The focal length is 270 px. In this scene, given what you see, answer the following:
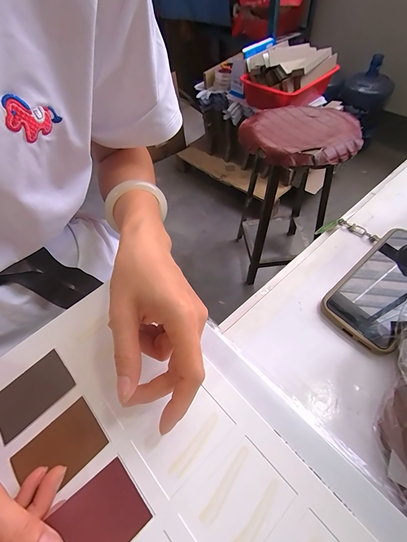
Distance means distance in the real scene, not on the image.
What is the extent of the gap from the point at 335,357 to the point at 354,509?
0.402 ft

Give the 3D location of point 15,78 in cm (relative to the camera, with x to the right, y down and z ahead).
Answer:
(-12.1, -12.4, 17.5)

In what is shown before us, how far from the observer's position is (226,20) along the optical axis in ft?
5.344

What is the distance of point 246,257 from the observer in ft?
4.332

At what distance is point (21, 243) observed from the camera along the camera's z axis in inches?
10.35

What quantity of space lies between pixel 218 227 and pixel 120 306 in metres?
1.308

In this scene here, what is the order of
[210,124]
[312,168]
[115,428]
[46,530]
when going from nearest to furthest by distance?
1. [46,530]
2. [115,428]
3. [312,168]
4. [210,124]

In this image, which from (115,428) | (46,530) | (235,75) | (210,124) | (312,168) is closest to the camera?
(46,530)

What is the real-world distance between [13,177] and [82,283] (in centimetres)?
15.0

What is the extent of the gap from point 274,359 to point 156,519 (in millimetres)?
163

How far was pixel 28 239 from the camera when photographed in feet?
0.860

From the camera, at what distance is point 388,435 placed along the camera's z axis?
22.6 cm

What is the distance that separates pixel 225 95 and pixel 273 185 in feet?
2.594

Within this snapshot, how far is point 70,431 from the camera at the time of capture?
0.227m

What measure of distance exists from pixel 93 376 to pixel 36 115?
0.711ft

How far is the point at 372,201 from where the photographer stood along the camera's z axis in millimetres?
422

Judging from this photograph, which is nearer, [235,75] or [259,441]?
[259,441]

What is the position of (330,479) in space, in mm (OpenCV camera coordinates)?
(93, 152, 199)

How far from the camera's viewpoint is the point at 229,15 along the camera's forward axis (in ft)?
5.233

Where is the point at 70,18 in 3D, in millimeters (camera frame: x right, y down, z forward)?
(-87, -165, 178)

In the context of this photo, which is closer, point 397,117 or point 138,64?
point 138,64

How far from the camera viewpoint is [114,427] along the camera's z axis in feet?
0.744
